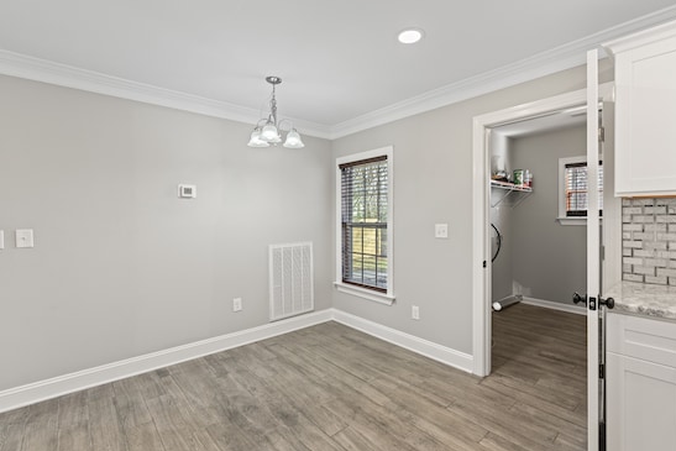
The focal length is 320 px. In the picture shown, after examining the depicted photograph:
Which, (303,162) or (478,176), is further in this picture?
(303,162)

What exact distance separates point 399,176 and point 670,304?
2.28 metres

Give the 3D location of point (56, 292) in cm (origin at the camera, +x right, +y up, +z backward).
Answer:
(-212, -50, -259)

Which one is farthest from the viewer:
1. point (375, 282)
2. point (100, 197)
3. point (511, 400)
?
point (375, 282)

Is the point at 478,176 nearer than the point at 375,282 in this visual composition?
Yes

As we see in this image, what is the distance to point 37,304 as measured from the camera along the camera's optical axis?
2527mm

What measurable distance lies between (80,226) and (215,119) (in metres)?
1.47

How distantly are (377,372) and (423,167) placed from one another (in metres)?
1.90

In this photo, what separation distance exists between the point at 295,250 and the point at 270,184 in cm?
82

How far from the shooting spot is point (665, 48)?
144 cm

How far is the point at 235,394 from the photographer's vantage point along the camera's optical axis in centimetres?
254

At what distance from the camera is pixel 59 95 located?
256 centimetres

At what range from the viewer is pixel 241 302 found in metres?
3.49

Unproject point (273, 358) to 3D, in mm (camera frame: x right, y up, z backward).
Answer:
(-593, -1252, -3128)

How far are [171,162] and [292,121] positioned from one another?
1.38 metres

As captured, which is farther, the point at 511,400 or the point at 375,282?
the point at 375,282

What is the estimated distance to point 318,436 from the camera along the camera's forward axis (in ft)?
6.66

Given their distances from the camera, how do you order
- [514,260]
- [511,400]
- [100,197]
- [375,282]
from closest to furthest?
[511,400]
[100,197]
[375,282]
[514,260]

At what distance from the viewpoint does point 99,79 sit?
2.64 meters

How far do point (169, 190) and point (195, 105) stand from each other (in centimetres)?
85

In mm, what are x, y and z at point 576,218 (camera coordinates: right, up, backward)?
(3240, 104, -4187)

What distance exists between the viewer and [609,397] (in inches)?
58.8

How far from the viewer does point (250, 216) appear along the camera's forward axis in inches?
139
